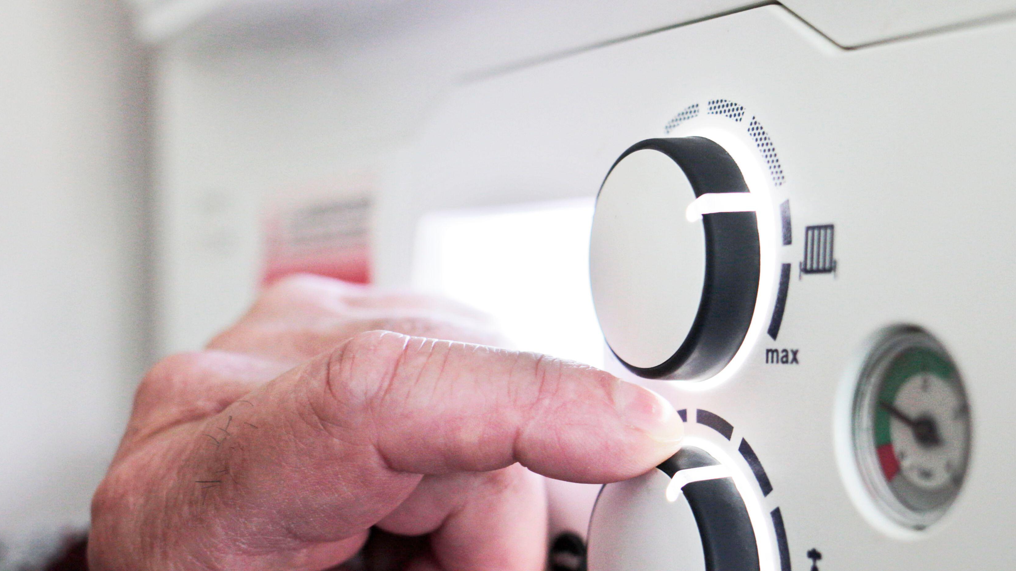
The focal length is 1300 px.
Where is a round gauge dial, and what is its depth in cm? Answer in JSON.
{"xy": [912, 426], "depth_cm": 23.8}
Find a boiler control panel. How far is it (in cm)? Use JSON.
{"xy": [837, 403], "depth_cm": 24.6}
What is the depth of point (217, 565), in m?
0.291
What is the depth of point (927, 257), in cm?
23.0
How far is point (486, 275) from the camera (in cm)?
34.6
